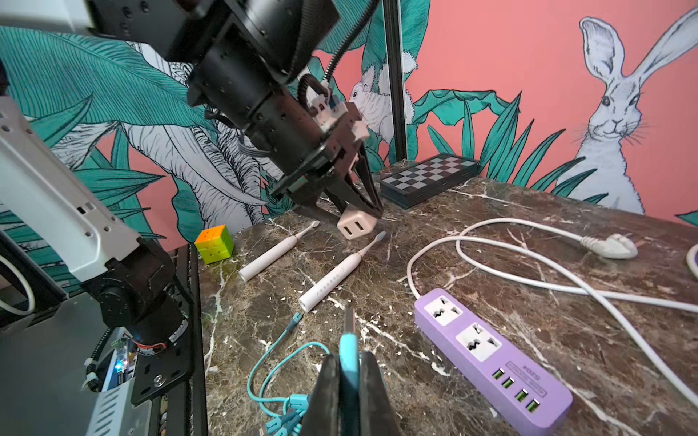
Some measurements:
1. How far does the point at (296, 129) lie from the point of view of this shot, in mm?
It's 218mm away.
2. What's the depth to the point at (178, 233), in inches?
Roughly 25.1in.
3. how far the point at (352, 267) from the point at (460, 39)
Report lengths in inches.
It comes to 23.4in.
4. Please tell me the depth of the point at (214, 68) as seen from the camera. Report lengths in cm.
The depth is 18.8cm.
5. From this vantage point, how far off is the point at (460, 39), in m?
0.603m, roughly.
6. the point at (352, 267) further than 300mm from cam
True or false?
True.
